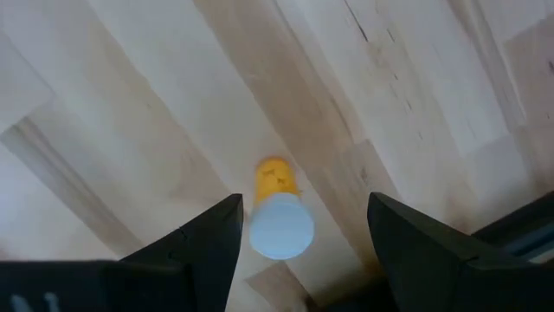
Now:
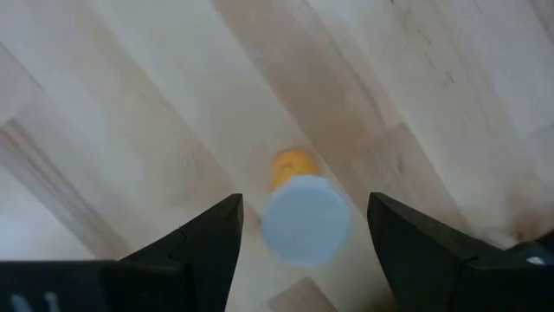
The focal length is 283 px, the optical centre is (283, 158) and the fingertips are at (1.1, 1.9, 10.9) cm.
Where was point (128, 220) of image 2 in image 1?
[128, 208]
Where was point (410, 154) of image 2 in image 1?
[372, 165]
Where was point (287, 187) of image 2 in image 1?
[268, 195]
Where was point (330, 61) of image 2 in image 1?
[311, 85]
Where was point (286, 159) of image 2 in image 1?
[269, 168]
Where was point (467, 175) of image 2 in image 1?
[416, 184]
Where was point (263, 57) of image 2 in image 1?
[255, 79]
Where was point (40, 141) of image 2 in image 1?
[50, 137]
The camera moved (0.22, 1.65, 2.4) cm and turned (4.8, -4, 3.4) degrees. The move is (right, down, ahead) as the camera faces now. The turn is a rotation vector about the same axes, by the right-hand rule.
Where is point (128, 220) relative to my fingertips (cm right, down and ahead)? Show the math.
In image 1: (128, 208)
Lens distortion: small
With the camera's turn undone = (128, 208) rotated by (-4.8, 4, -3.4) degrees = (154, 239)
Parallax in x = 154 - 128 = 26 px
Pixels from centre = 154 - 283 = -129 px
Depth = (focal length * move right - pixels from centre * move ahead) / parallax = (283 * 0.22 - (-129) * 2.4) / 26 = (62.26 - (-309.6)) / 26 = 371.86 / 26 = 14.3 cm
Right of the camera = (x - centre x) * depth / focal length = (128 - 283) * 14.3 / 283 = -7.8 cm
Down from the camera = (y - centre y) * depth / focal length = (220 - 158) * 14.3 / 283 = 3.1 cm
From the fingertips = (right, down, depth) - fingertips = (-7.8, 3.1, 14.3) - (1.1, 1.9, 10.9) = (-8.9, 1.2, 3.4) cm
Would closing now pinch that exact spot? no
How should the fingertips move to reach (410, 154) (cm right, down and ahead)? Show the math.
In image 1: (372, 165)
Lens distortion: small
With the camera's turn undone = (372, 165) rotated by (-4.8, 4, -3.4) degrees = (396, 183)
Parallax in y = 183 - 154 = 29 px
Pixels from centre = 183 - 158 = 25 px
Depth = (focal length * move down - pixels from centre * move ahead) / parallax = (283 * 1.65 - 25 * 2.4) / 29 = (466.95 - 60) / 29 = 406.95 / 29 = 14.0 cm
Right of the camera = (x - centre x) * depth / focal length = (410 - 283) * 14.0 / 283 = 6.3 cm
Down from the camera = (y - centre y) * depth / focal length = (154 - 158) * 14.0 / 283 = -0.2 cm
From the fingertips = (right, down, depth) - fingertips = (6.3, -0.2, 14.0) - (1.1, 1.9, 10.9) = (5.2, -2.1, 3.1) cm
Would closing now pinch that exact spot? no
